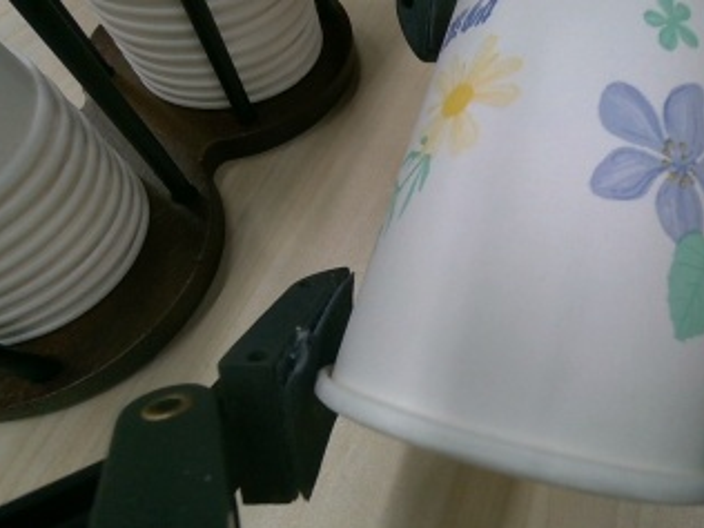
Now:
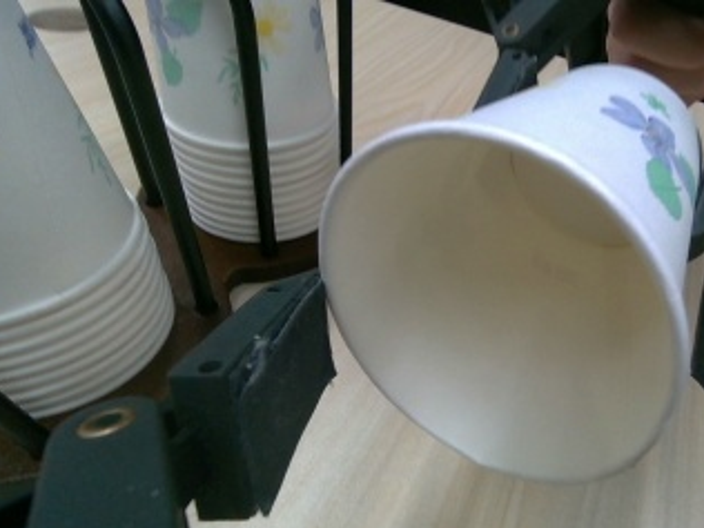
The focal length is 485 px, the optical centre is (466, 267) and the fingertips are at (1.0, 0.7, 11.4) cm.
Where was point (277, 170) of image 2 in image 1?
[222, 15]
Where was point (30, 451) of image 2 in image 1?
[25, 376]
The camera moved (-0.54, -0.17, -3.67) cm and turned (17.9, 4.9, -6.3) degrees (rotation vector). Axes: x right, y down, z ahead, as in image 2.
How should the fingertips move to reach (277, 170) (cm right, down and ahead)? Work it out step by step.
In image 1: (222, 15)
Lens distortion: small
With the camera's turn undone = (222, 15) rotated by (-17.9, -4.9, 6.3) degrees = (218, 154)
Shift in x = 218 - 277 = -59 px
Pixels from centre = 218 - 466 = -248 px
Depth = (focal length × move right - pixels from centre × move ahead) / shift = (485 × (-0.54) - (-248) × (-3.67)) / (-59) = (-261.9 - 910.16) / (-59) = -1172.06 / (-59) = 19.9 cm
Right of the camera = (x - centre x) × depth / focal length = (277 - 466) × 19.9 / 485 = -7.8 cm
Down from the camera = (y - centre y) × depth / focal length = (170 - 267) × 19.9 / 485 = -4.0 cm
From the fingertips = (right, down, depth) - fingertips = (-7.8, -4.0, 19.9) - (1.0, 0.7, 11.4) = (-8.8, -4.7, 8.5) cm
If I closed now, would that point be between the fingertips? no
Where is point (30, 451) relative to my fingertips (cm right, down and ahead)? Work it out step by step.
In image 1: (25, 376)
Lens distortion: small
With the camera's turn undone = (25, 376) rotated by (-17.9, -4.9, 6.3) degrees = (-141, 507)
Shift in x = -141 - 30 = -171 px
Pixels from centre = -141 - 466 = -607 px
Depth = (focal length × move right - pixels from centre × move ahead) / shift = (485 × (-0.54) - (-607) × (-3.67)) / (-171) = (-261.9 - 2227.69) / (-171) = -2489.59 / (-171) = 14.6 cm
Right of the camera = (x - centre x) × depth / focal length = (30 - 466) × 14.6 / 485 = -13.1 cm
Down from the camera = (y - centre y) × depth / focal length = (451 - 267) × 14.6 / 485 = 5.5 cm
From the fingertips = (right, down, depth) - fingertips = (-13.1, 5.5, 14.6) - (1.0, 0.7, 11.4) = (-14.1, 4.8, 3.2) cm
If I closed now, would that point be between the fingertips? no
